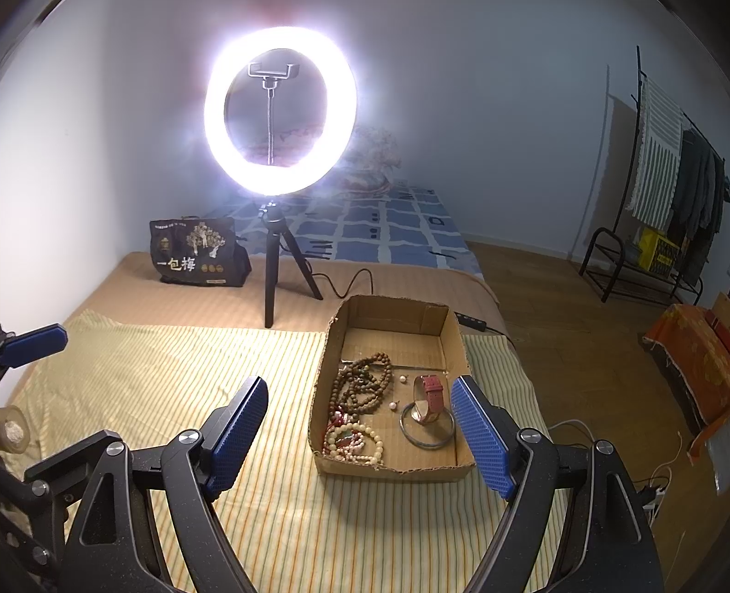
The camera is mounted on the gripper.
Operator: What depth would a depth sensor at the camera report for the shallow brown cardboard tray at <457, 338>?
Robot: 370mm
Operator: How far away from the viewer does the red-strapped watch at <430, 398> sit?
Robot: 285mm
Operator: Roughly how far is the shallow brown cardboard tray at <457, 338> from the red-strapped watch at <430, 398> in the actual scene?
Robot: 114mm
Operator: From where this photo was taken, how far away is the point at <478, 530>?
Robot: 200mm
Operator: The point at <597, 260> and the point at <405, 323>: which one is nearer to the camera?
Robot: The point at <405, 323>
